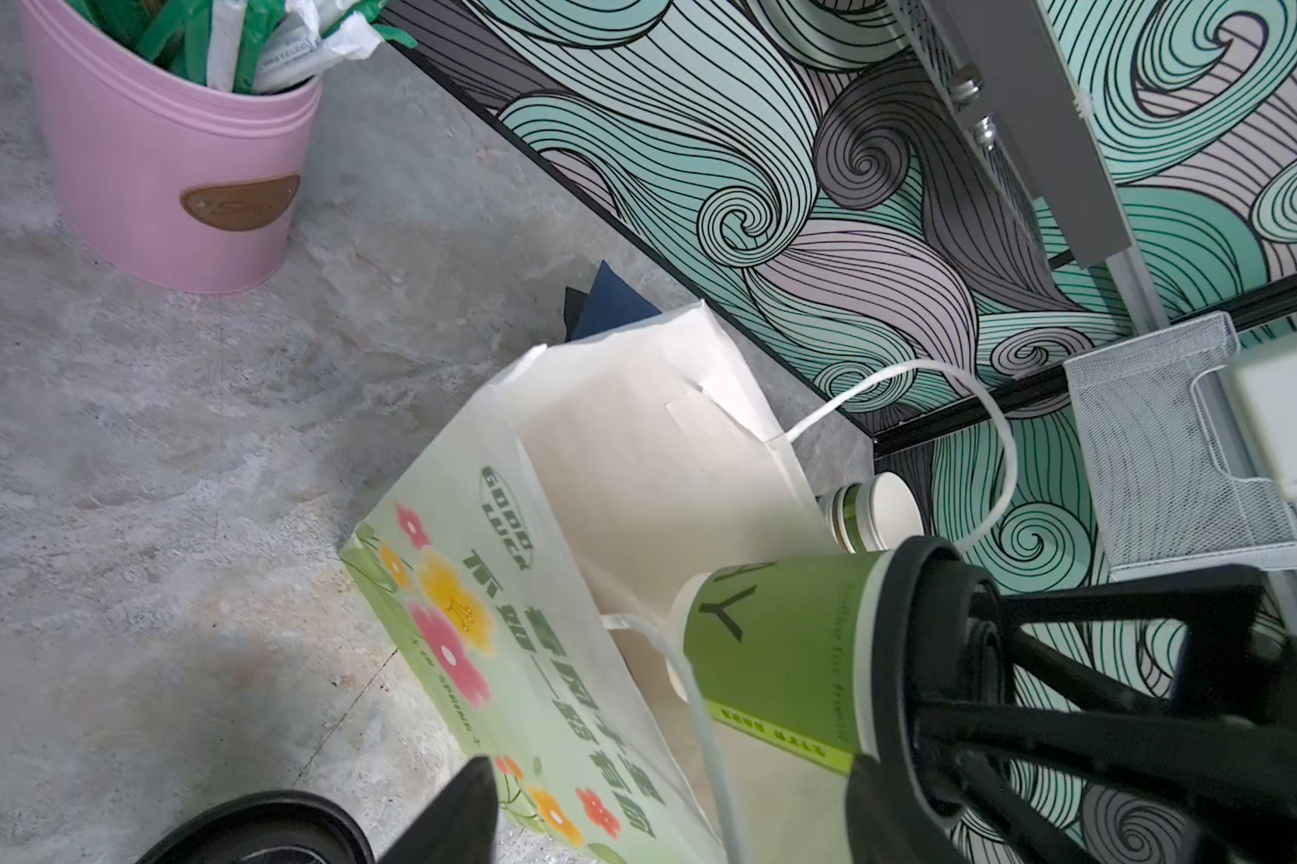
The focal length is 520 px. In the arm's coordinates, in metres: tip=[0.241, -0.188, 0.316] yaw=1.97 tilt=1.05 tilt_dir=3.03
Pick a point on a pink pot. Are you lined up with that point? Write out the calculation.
Pink pot: at (179, 163)
Going straight down, the gripper lands at: (323, 737)
Gap right in the picture ≈ -0.128 m
Gap up in the picture ≈ 0.233 m
Picture right, in the arm's axes = (cos(yaw), sin(yaw)) = (cos(1.97), sin(1.97)) = (-0.389, 0.921)
Picture up, in the arm's axes = (-sin(yaw), cos(yaw)) = (-0.921, -0.389)
Move = gap right × picture right + gap up × picture up = -0.128 × (-0.389, 0.921) + 0.233 × (-0.921, -0.389) = (-0.165, -0.209) m
New position = tip + move = (0.241, -0.188) + (-0.165, -0.209) = (0.076, -0.397) m
Length of the move = √((-0.165)² + (-0.209)²) = 0.266 m
Lined up (within 0.02 m)? 0.266 ≥ 0.02, so no
